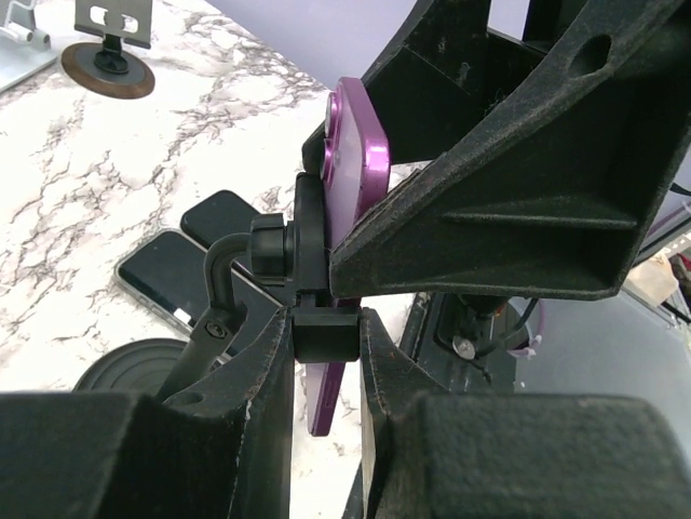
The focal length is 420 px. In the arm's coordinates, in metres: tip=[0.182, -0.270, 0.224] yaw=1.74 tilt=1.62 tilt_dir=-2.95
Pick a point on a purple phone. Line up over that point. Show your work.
Purple phone: pixel (356, 170)
Where the gripper would land: (329, 318)
Offset right in the image ≈ -0.018 m (measured in the arm's xy plane; from this camera angle, the point appears right of the landing spot)
Offset up in the image ≈ 0.008 m
Image right, in the arm's axes = (cos(yaw), sin(yaw)) = (cos(1.74), sin(1.74)) = (-0.168, 0.986)
Image up, in the arm's axes = (-sin(yaw), cos(yaw)) = (-0.986, -0.168)
Move = offset right · image right + offset up · image up = -0.018 · (-0.168, 0.986) + 0.008 · (-0.986, -0.168) = (-0.005, -0.019) m
New position = tip + move = (0.182, -0.270) + (-0.005, -0.019) = (0.177, -0.289) m
Distance to move = √((-0.005)² + (-0.019)²) = 0.01965 m
Lined up before the move (within 0.02 m)? 0.01965 < 0.02, so yes
